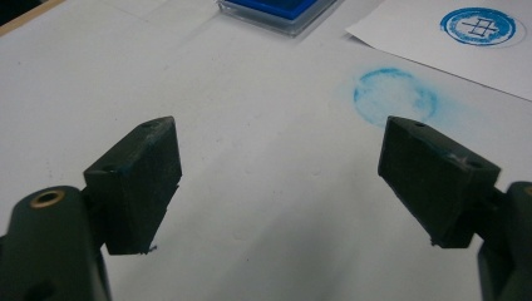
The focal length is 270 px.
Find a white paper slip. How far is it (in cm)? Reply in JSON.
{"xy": [462, 36], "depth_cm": 17.9}
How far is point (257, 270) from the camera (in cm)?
12.0
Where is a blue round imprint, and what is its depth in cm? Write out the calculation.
Location: (390, 92)
Edge pixels: (354, 101), (430, 91)
Apparent size = sqrt((430 - 354)^2 + (101 - 91)^2) = 77 px
True size: about 4.4 cm
Distance from the camera = focal length * true size / apparent size = 270 * 4.4 / 77 = 15.4 cm
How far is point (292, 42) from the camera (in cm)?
20.8
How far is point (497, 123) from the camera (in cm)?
14.0
